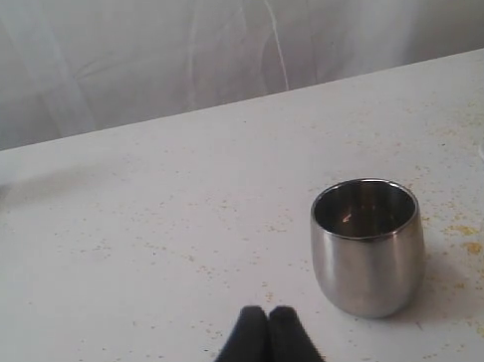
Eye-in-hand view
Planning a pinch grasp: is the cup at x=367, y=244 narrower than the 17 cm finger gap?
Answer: yes
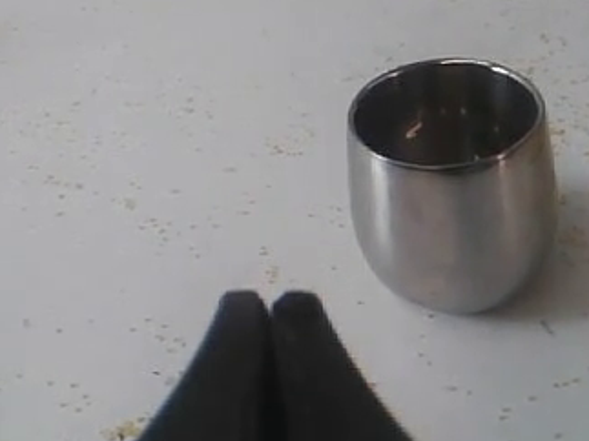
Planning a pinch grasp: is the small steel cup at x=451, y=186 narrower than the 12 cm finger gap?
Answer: yes
